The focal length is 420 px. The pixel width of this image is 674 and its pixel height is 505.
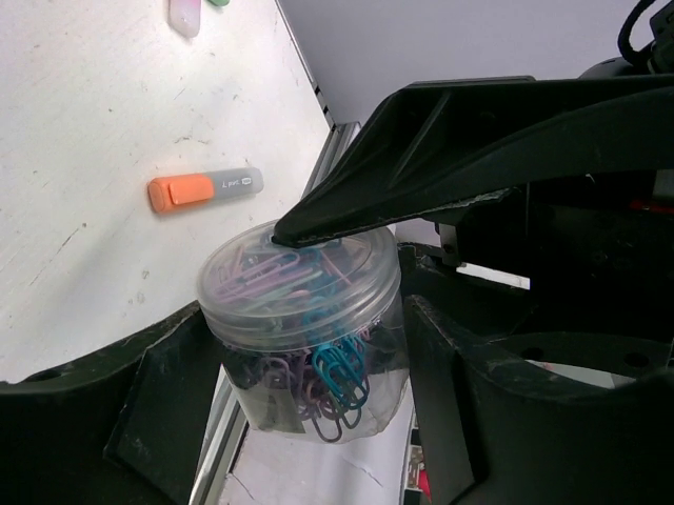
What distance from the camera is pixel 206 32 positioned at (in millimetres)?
329

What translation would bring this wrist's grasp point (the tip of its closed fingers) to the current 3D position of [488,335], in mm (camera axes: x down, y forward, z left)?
(12, 3, -64)

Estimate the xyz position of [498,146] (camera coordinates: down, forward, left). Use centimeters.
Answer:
(-3.0, 11.3, -4.7)

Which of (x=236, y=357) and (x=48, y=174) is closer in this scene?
(x=236, y=357)

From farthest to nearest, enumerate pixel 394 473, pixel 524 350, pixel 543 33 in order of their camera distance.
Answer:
pixel 394 473 → pixel 543 33 → pixel 524 350

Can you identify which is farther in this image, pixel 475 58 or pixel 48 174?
pixel 475 58

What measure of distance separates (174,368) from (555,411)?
0.083 meters

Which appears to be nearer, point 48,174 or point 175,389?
point 175,389

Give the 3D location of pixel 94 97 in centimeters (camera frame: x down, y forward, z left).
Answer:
(-9.2, 23.6, 13.5)

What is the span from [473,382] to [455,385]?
0.011 meters

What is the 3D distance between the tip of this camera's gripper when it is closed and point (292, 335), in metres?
0.040

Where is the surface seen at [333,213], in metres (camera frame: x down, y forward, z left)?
(-0.013, 0.123, -0.001)

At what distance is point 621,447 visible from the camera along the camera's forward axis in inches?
1.65

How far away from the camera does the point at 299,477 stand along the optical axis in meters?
0.410

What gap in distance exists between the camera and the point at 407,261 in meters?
0.199

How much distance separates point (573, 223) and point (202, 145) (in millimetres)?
261

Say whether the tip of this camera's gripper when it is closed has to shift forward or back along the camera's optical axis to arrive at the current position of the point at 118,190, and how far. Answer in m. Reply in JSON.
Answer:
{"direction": "forward", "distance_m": 0.096}

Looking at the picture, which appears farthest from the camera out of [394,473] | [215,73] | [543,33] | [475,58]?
[394,473]

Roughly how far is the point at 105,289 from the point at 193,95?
162mm

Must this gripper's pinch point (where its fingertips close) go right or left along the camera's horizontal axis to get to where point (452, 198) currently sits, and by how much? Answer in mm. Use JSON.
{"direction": "right", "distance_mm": 41}

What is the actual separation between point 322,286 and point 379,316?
0.020 meters

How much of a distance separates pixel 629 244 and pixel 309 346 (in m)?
0.113

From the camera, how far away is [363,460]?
1.883 feet

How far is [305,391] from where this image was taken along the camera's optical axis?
11.7cm

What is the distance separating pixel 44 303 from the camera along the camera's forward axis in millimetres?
203

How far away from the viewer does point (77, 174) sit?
223 mm

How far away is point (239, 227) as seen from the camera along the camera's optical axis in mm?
351
